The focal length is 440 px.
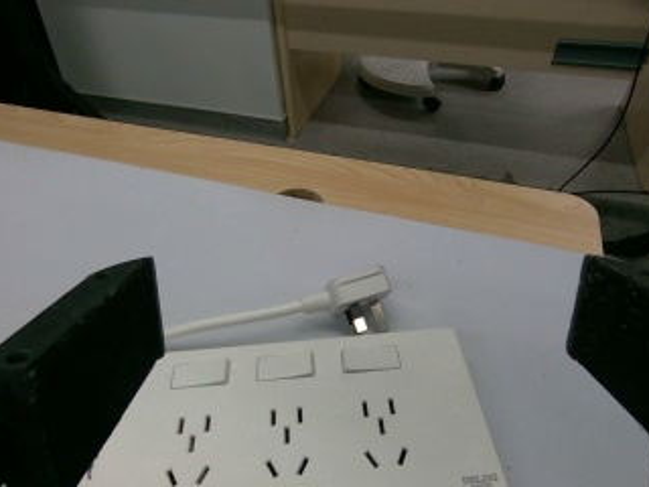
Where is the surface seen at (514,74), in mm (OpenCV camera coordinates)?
(857, -766, 1979)

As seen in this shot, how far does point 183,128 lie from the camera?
1.66m

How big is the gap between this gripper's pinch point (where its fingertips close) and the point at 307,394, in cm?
12.4

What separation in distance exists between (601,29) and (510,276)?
47.23 inches

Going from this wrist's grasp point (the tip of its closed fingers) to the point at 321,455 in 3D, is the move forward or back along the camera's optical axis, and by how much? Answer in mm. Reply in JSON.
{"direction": "forward", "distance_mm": 82}

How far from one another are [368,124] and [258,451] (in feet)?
5.29

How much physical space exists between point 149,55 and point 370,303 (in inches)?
62.11

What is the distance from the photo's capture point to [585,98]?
1783mm

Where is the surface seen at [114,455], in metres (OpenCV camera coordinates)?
(-0.095, 0.096, 0.198)

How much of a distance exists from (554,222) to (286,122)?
1.34 m

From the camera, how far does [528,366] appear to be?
248mm

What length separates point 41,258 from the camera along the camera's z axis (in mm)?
331

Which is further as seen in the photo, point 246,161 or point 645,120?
point 645,120

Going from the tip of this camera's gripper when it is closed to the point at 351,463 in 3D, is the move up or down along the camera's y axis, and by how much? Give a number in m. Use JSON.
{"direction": "down", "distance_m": 0.090}

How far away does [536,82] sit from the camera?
74.84 inches

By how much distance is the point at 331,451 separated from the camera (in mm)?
196

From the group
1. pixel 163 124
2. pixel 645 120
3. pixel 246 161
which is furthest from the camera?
pixel 163 124

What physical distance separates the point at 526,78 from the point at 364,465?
2.12 m

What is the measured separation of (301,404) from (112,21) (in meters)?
1.67

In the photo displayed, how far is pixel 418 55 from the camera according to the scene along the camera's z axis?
1.34 meters

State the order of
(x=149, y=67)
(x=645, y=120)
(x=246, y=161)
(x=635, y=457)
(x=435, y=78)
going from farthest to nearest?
(x=435, y=78)
(x=149, y=67)
(x=645, y=120)
(x=246, y=161)
(x=635, y=457)

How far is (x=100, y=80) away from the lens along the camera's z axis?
1639mm

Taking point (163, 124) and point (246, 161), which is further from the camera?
point (163, 124)

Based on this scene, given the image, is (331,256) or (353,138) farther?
(353,138)

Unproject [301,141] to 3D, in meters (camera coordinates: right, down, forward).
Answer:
(-0.086, -0.379, 1.634)

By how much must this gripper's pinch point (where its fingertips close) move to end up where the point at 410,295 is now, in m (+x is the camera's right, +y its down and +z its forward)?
(0.047, 0.028, 0.177)

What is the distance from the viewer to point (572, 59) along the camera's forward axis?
1209mm
